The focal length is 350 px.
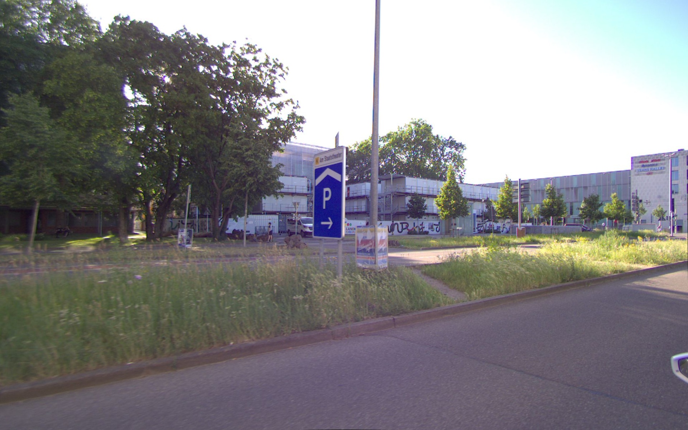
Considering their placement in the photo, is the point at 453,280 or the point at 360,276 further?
the point at 453,280

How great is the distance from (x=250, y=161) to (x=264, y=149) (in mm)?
2071

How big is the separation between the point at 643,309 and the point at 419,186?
171ft

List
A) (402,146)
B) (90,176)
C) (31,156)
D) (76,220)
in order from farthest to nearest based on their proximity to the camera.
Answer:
1. (402,146)
2. (76,220)
3. (90,176)
4. (31,156)

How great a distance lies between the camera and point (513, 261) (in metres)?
7.88

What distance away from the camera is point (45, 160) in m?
16.4

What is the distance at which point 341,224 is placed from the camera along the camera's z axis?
5.85 meters

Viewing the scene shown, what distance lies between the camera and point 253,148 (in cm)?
2144

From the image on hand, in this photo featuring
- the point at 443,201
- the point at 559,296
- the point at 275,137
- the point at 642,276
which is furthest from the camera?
the point at 443,201

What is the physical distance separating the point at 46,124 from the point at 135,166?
562cm

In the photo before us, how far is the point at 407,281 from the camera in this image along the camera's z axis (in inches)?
261

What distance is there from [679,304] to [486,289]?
3.28 metres

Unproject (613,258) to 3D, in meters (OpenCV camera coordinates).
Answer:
(8.84, 1.31, 11.69)

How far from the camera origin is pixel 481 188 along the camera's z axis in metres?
66.6

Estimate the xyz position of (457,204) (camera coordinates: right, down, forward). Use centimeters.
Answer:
(967, -109, 3070)

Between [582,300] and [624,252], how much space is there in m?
7.61

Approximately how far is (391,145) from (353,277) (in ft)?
226

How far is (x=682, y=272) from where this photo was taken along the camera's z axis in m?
9.47

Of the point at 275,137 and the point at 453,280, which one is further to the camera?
the point at 275,137

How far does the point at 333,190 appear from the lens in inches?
234

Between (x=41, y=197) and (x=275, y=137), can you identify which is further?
(x=275, y=137)

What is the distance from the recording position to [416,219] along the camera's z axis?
52.3 metres

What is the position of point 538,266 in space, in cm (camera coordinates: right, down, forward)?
(426, 104, 783)
